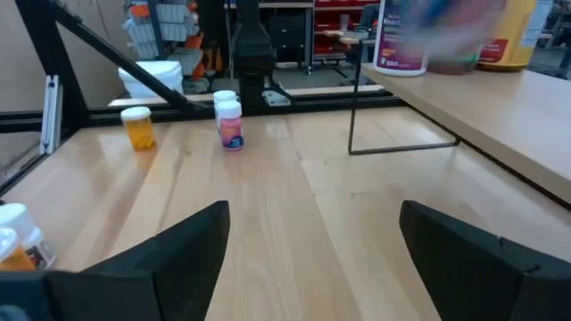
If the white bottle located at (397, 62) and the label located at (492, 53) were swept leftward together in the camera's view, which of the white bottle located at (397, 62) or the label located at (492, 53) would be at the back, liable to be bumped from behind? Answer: The label.
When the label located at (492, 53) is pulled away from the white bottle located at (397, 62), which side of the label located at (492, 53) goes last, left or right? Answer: Left.
